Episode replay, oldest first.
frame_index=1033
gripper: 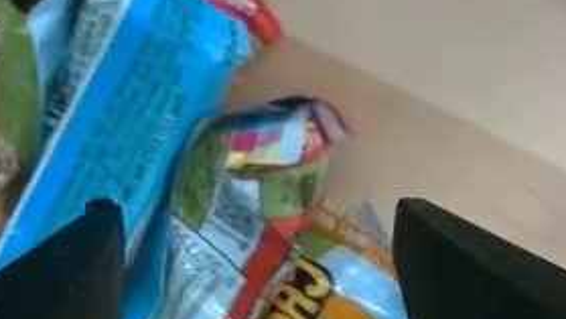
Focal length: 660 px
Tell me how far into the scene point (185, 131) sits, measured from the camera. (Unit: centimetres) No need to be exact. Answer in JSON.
{"estimate_cm": 13}
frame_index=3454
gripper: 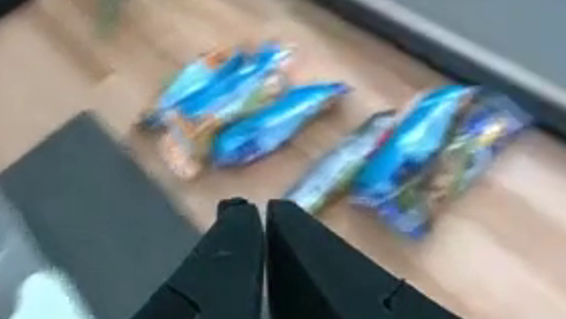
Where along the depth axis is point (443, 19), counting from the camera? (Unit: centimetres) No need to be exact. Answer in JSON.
{"estimate_cm": 177}
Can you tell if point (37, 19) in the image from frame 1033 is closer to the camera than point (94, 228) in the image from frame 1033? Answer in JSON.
{"estimate": false}
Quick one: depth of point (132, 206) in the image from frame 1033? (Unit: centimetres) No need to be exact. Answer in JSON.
{"estimate_cm": 13}
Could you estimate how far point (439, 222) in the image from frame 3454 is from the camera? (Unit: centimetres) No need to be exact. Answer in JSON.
{"estimate_cm": 48}
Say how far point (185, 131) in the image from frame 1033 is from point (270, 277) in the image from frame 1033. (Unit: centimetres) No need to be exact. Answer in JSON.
{"estimate_cm": 3}
